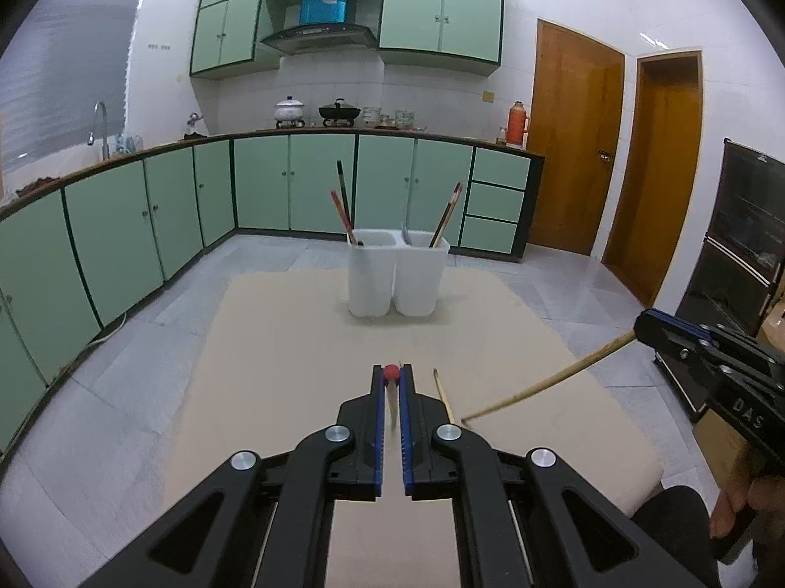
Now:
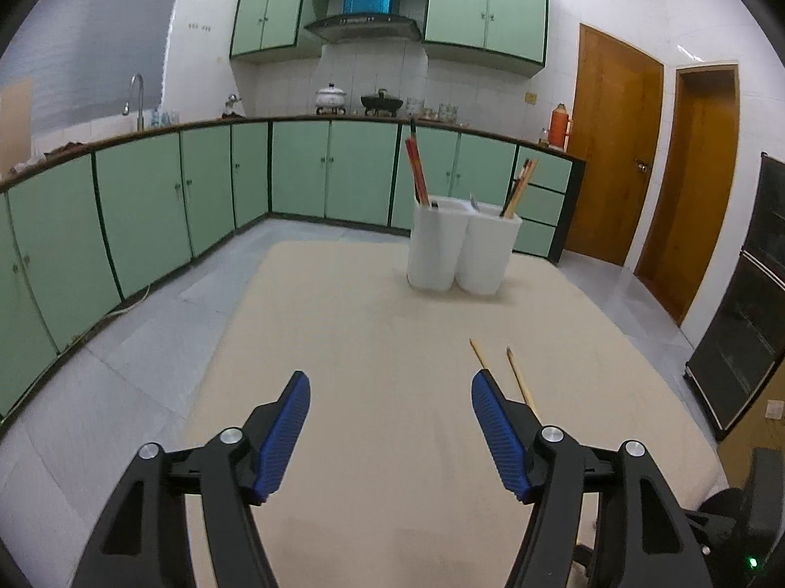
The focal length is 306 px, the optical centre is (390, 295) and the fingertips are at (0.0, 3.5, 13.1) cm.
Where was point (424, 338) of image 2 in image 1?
[359, 365]
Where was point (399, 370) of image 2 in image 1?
[335, 397]
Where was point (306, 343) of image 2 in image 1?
[259, 378]
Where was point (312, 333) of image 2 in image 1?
[264, 368]
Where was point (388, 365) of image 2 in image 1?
[326, 392]
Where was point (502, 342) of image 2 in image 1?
[431, 362]
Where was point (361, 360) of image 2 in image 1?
[304, 391]
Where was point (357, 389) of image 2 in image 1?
[301, 417]
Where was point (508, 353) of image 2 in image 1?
[434, 372]
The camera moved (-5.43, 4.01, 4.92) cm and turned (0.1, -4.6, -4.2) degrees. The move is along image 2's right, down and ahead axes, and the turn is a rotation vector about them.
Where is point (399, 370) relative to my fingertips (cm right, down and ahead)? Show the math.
Same point in image 1: (335, 397)
Lens distortion: too large to triangulate
Estimated depth ~ 29.4 cm
Right of the camera ~ 0.9 cm
Down from the camera ~ 7.4 cm
Offset = (right, down, depth) - fingertips = (0.9, 7.4, 29.4) - (0.0, 3.5, 13.1) = (0.9, 3.9, 16.3) cm
Would closing now pinch that exact spot? no
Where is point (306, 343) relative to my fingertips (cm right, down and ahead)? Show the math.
Same point in image 1: (259, 378)
Lens distortion: too large to triangulate
Estimated depth ~ 31.2 cm
Right of the camera ~ -8.9 cm
Down from the camera ~ 5.1 cm
Offset = (right, down, depth) - fingertips = (-8.9, 5.1, 31.2) - (0.0, 3.5, 13.1) = (-8.9, 1.6, 18.1) cm
Would closing now pinch that exact spot? no
